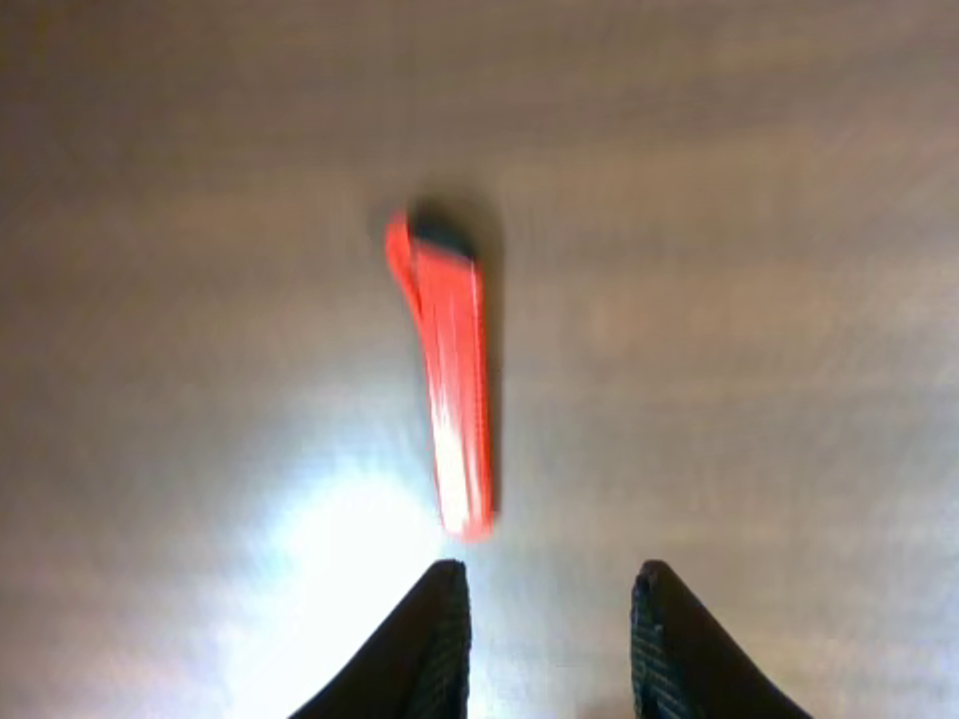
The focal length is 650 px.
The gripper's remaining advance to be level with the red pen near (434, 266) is 17 cm.
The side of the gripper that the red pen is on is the left.
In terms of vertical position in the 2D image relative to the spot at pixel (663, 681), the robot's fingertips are further up.
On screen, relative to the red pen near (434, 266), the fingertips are lower.
